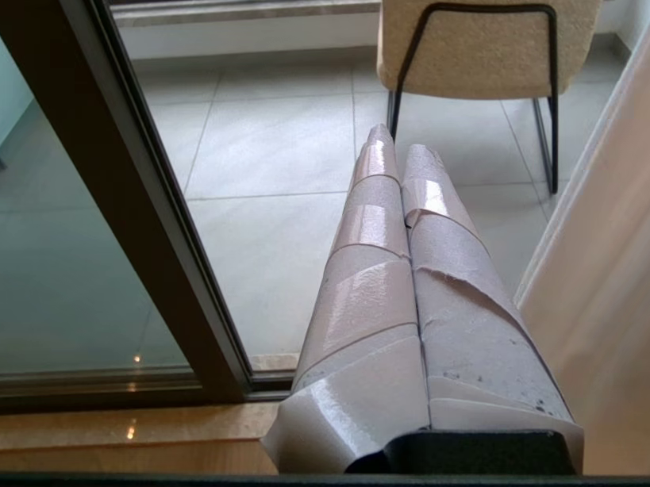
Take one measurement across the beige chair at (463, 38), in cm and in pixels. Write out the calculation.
Actual size: about 54.9 cm
Endpoints: (380, 18), (580, 67)
Size in the image = sqrt((580 - 380)^2 + (67 - 18)^2) = 206 px
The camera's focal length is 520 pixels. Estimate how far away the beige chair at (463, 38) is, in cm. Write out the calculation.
Distance from the camera = focal length * actual size / size in the image = 520 * 54.9 / 206 = 138.6 cm
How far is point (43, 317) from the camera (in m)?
0.97
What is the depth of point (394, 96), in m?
1.68
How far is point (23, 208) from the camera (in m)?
0.74
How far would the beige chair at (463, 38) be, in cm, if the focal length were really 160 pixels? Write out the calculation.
Distance from the camera = focal length * actual size / size in the image = 160 * 54.9 / 206 = 42.6 cm
